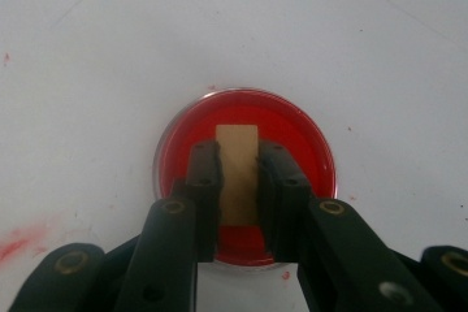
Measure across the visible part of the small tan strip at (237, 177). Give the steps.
Real size ≈ 3.5 cm
Opposite edges: (237, 125), (237, 225)
Size in pixels = 225 - 125 = 100 px
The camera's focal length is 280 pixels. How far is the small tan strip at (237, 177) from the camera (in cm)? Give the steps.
Distance = focal length × real size / size in pixels = 280 × 3.5 / 100 = 9.8 cm
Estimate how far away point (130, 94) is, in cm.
13.7
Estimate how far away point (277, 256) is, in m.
0.083
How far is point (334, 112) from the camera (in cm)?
14.7
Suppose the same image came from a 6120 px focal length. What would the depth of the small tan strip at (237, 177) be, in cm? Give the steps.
Distance = focal length × real size / size in pixels = 6120 × 3.5 / 100 = 214.2 cm
